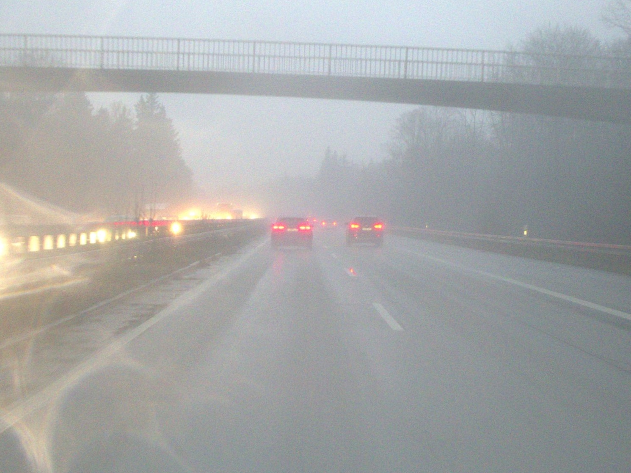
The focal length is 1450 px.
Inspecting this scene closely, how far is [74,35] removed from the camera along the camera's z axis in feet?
138

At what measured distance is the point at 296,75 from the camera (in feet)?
139

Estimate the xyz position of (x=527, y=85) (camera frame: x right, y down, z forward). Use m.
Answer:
(6.17, -4.37, 42.15)

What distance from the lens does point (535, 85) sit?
138 feet

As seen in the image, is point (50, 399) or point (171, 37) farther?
point (171, 37)

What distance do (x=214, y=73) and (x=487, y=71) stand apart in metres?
7.94

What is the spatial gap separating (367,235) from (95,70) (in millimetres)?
35321

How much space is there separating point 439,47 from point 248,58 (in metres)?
6.79

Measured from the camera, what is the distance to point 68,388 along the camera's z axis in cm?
1286

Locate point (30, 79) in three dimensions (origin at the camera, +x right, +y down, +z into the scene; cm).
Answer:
(-841, -459, 4278)

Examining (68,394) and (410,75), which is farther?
(410,75)

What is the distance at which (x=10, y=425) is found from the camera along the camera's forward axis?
1053 cm

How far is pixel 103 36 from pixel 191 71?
277 centimetres

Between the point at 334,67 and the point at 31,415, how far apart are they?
31.8 m

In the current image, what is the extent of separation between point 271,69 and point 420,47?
440cm

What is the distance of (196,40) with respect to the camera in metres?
42.1

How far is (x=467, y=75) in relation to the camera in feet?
139

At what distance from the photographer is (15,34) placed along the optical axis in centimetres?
4218

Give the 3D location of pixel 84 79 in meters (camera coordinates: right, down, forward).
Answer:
(-6.83, -4.62, 42.96)

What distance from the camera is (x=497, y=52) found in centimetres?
4232

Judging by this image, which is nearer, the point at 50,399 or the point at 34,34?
the point at 50,399
